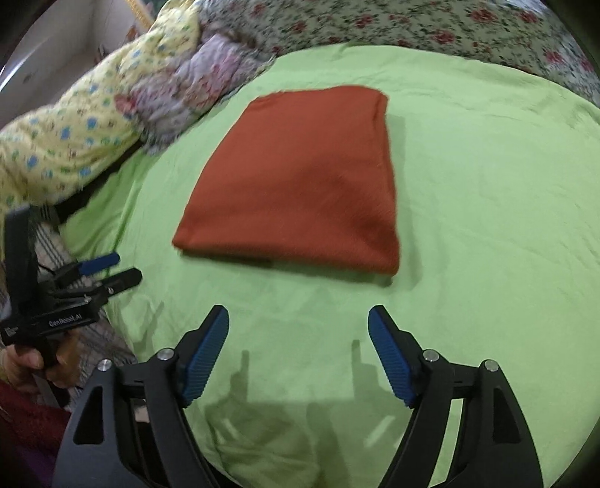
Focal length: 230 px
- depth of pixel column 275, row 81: 44 centimetres
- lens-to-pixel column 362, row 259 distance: 17 centimetres
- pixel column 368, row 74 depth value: 33 centimetres
